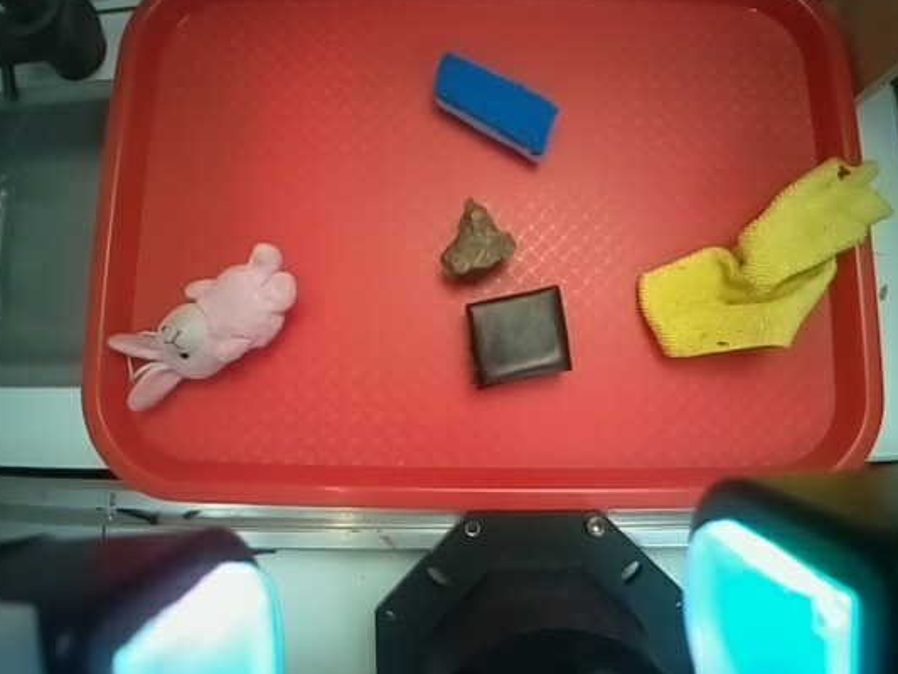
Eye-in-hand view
The estimated width of the black block at (518, 334) is 5 centimetres.
A gripper closing on the blue sponge at (496, 103) needs an opening of about 3 centimetres.
The z-distance from the camera to the yellow cloth at (759, 273) is 30 centimetres.
Taking depth into account, the brown rock at (477, 241) and the black block at (518, 334) are 5 centimetres apart.
Measured along its longest side, the blue sponge at (496, 103) is about 7 centimetres.
